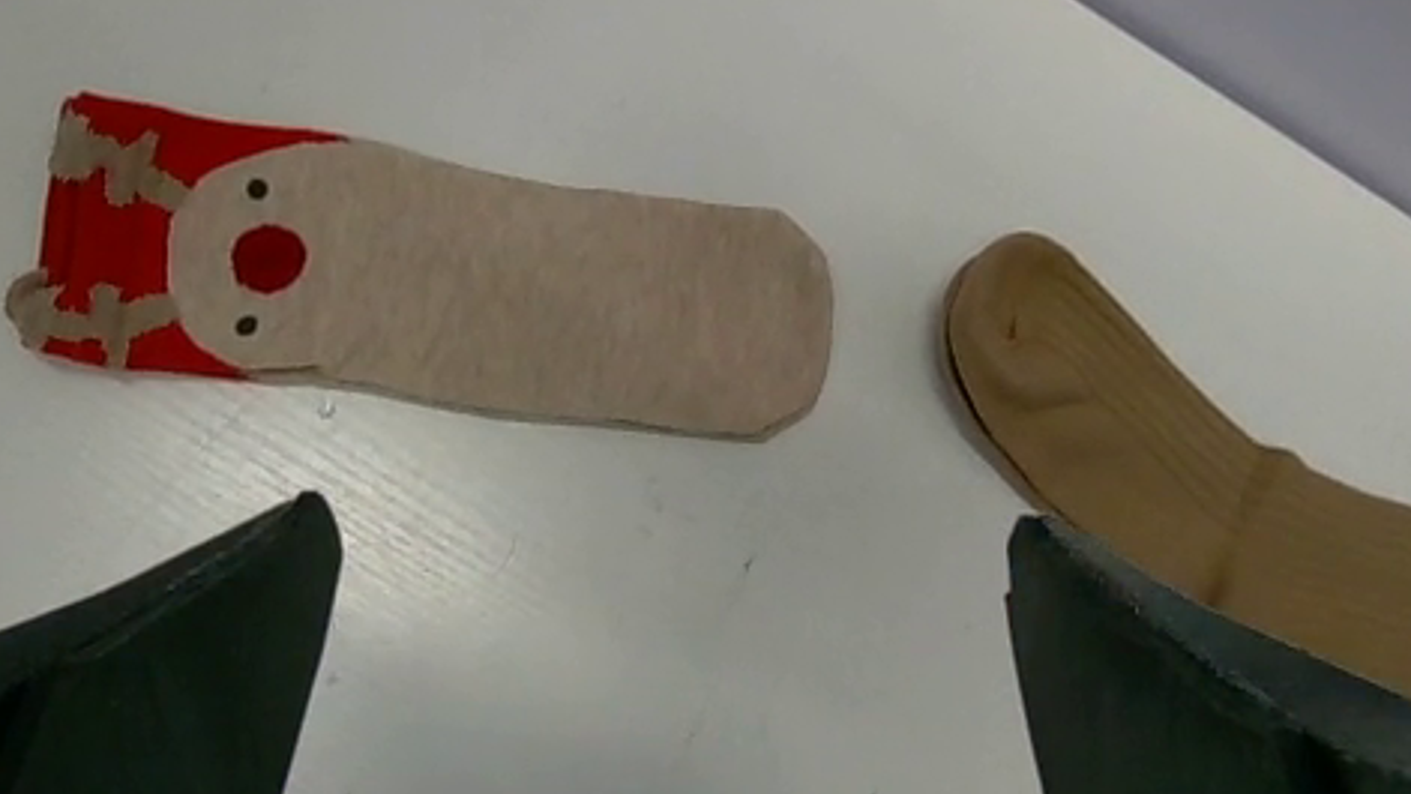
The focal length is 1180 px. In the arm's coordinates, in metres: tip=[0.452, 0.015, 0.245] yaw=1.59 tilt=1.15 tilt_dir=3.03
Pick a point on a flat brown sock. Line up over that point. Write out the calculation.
Flat brown sock: pixel (1259, 525)
Spot straight below the gripper: (492, 629)
Offset right in the image ≈ 0.273 m
Offset up in the image ≈ 0.044 m
Image right, in the arm's axes = (cos(yaw), sin(yaw)) = (cos(1.59), sin(1.59)) = (-0.019, 1.000)
Image up, in the arm's axes = (-sin(yaw), cos(yaw)) = (-1.000, -0.019)
Move = offset right * image right + offset up * image up = 0.273 * (-0.019, 1.000) + 0.044 * (-1.000, -0.019) = (-0.049, 0.272) m
Target = tip + move = (0.452, 0.015) + (-0.049, 0.272) = (0.403, 0.287) m
Distance to move = sqrt((-0.049)^2 + 0.272^2) = 0.276 m
Lined up to begin with (within 0.02 m)? 0.276 >= 0.02, so no
